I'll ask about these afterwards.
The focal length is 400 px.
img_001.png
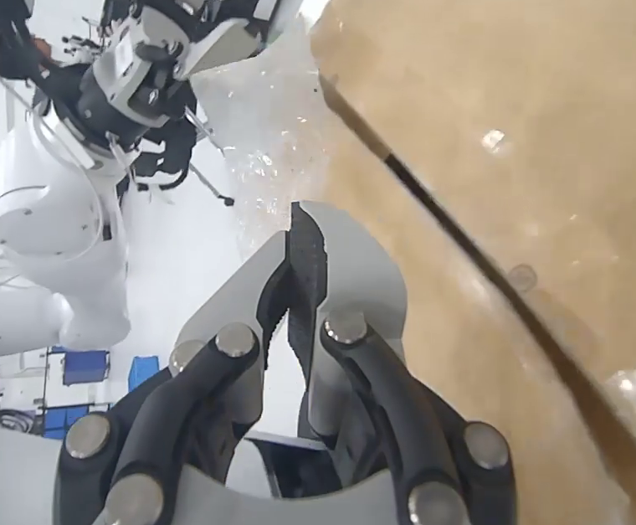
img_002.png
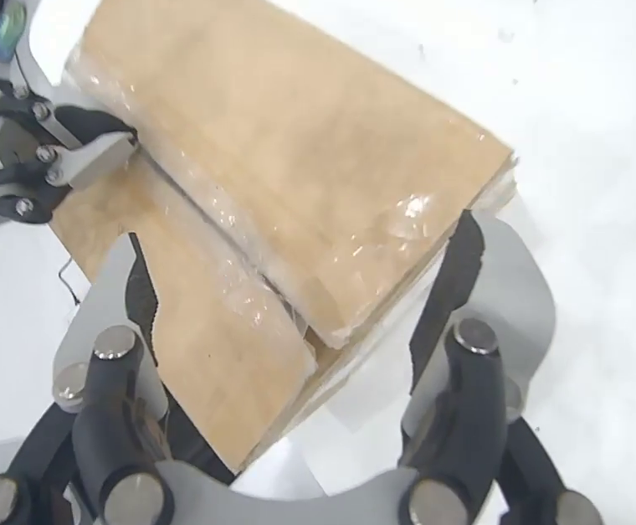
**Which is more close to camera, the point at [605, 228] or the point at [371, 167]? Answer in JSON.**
{"answer": "point at [371, 167]"}

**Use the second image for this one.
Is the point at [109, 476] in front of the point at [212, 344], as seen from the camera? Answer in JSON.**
{"answer": true}

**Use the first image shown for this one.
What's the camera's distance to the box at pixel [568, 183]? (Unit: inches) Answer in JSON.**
{"answer_in": 5.1}

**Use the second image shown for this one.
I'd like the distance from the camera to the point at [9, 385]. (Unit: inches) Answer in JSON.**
{"answer_in": 66.9}

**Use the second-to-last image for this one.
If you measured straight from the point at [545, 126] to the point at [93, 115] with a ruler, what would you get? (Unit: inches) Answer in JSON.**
{"answer_in": 10.6}

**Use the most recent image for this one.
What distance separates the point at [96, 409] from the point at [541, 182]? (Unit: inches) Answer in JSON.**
{"answer_in": 12.7}

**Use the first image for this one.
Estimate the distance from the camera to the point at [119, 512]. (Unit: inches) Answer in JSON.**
{"answer_in": 2.2}

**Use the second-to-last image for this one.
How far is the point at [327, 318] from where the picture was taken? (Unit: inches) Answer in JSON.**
{"answer_in": 3.5}

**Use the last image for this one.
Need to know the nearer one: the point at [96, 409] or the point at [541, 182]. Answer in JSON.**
{"answer": "point at [96, 409]"}

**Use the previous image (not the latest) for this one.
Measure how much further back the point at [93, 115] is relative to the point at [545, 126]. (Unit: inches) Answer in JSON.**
{"answer_in": 4.8}

